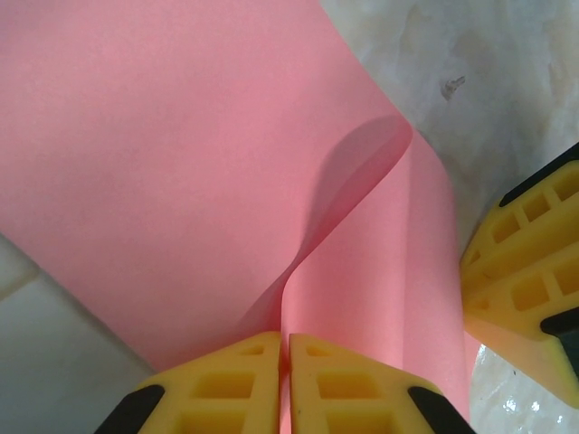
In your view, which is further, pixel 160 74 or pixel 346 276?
pixel 346 276

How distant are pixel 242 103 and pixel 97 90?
1.30 inches

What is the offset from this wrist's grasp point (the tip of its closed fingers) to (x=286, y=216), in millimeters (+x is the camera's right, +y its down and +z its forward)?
(0, -35, 3)

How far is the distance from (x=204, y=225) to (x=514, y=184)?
0.443ft

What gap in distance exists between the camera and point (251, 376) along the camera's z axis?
0.070m

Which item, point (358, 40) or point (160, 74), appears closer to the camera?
point (160, 74)

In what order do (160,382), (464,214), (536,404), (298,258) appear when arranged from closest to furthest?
(160,382) → (298,258) → (464,214) → (536,404)

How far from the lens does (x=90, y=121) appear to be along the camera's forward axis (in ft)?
0.243

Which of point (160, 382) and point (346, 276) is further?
point (346, 276)

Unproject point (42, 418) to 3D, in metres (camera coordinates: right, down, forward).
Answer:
(-0.049, 0.040, 0.071)

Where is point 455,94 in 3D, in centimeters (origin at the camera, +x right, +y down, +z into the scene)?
(6.4, -4.6, 13.1)

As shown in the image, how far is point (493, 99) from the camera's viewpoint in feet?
0.466

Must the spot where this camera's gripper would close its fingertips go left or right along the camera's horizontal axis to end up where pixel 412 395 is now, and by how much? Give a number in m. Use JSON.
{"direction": "right", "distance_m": 0.022}

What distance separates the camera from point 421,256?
12.1 centimetres

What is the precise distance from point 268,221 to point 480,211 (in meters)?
0.093

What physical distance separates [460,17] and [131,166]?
129 millimetres

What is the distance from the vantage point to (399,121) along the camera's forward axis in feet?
0.383

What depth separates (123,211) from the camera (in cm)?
7.8

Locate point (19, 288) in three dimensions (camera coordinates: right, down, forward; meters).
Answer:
(-0.052, 0.013, 0.069)

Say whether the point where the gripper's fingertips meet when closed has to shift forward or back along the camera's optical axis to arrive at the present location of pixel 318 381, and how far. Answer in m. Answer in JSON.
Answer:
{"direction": "back", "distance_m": 0.024}

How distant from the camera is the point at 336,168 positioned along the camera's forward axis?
0.344 ft

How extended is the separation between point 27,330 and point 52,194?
0.090 ft

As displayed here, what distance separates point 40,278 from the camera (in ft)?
0.231

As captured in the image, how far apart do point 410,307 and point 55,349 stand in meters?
0.100

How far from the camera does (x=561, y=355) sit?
84 millimetres

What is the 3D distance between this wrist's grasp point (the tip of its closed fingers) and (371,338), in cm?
3.0

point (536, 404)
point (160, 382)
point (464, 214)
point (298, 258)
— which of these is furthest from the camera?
point (536, 404)
